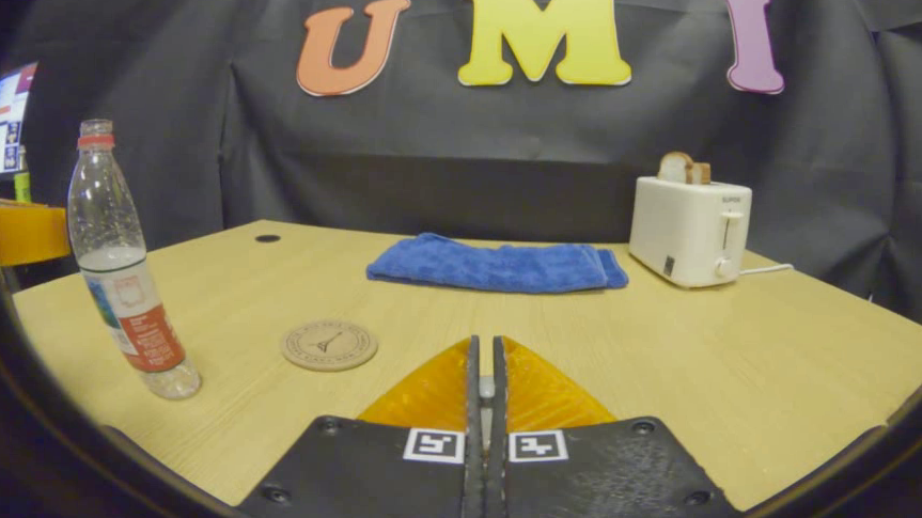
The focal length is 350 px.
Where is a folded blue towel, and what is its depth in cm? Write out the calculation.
Position in the image: (499, 266)
Opposite edges: (379, 257), (626, 274)
Apparent size = sqrt((626 - 379)^2 + (274 - 257)^2) = 248 px
Physical size ≈ 38.2 cm
Distance from the camera = focal length * physical size / apparent size = 350 * 38.2 / 248 = 53.9 cm
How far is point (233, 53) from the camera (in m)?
0.747
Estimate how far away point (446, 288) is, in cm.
46.7
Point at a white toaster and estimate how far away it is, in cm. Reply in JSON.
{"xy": [689, 228], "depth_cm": 43.9}
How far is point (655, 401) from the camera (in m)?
0.212
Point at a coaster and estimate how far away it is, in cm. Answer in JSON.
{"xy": [329, 345], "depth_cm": 28.3}
